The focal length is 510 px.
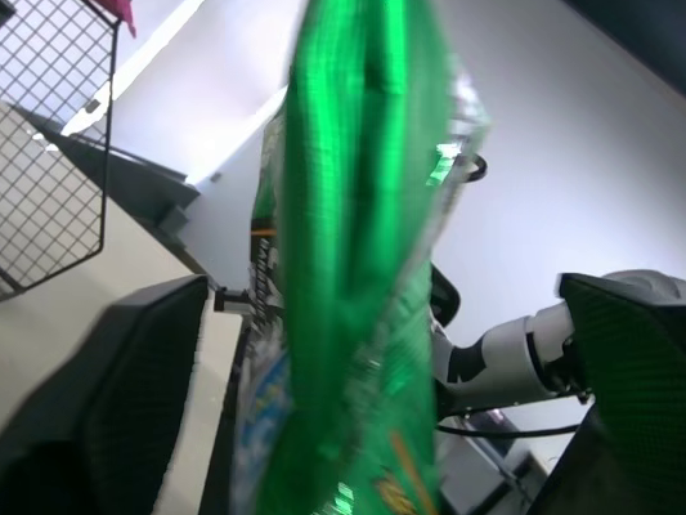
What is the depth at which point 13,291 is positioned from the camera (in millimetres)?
389

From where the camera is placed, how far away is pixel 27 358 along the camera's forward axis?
0.353m

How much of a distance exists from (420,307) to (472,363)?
1.155 ft

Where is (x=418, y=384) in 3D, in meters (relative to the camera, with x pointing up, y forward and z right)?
(-0.026, 0.106, 0.016)

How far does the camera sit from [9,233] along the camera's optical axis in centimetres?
45.6

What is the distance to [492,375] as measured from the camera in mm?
416

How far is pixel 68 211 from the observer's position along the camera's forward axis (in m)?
0.597

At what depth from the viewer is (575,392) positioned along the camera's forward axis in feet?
1.274

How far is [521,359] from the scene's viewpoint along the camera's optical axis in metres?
0.399

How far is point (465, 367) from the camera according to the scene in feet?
1.431

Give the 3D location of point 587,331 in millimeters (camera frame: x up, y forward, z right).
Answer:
(-14, 92, 44)

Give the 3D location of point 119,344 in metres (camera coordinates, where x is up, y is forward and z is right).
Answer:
(-0.012, 0.068, -0.030)

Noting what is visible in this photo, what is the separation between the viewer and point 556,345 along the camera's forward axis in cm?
38.4
